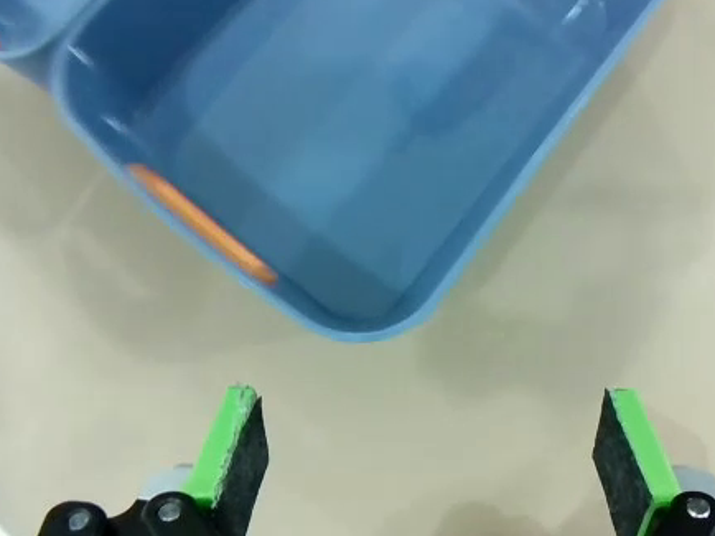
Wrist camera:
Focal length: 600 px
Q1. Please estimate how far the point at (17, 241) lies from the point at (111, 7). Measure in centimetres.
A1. about 16.1 cm

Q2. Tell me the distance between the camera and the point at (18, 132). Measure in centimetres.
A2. about 33.3 cm

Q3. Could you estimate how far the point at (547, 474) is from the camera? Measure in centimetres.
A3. about 31.1 cm

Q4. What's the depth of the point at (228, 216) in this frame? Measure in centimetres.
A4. about 32.2 cm

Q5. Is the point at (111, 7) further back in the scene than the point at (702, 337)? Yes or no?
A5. no

